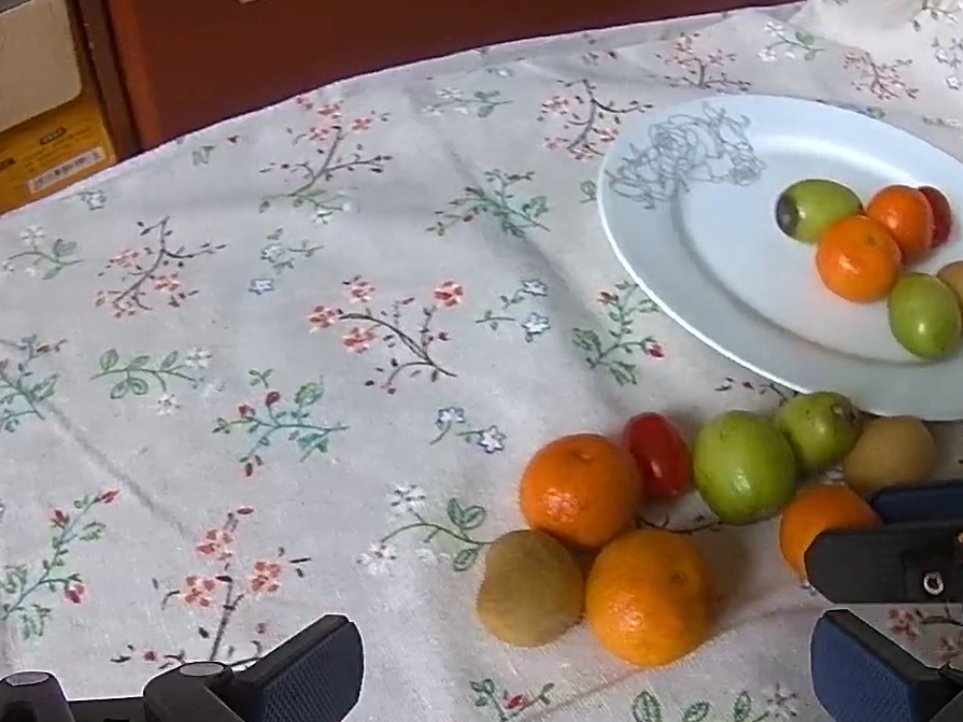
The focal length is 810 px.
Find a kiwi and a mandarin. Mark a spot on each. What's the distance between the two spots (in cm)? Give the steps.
Kiwi: at (530, 586), depth ~ 19.5 cm
Mandarin: at (650, 595), depth ~ 19.0 cm
Gap across the image ~ 2.9 cm
Depth gap = 19.5 - 19.0 = 0.5 cm
Total distance = sqrt(gap across the image**2 + depth gap**2) = sqrt(2.9**2 + 0.5**2) = 2.9 cm
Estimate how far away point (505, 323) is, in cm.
27.3
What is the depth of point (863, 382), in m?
0.258
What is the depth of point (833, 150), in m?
0.361
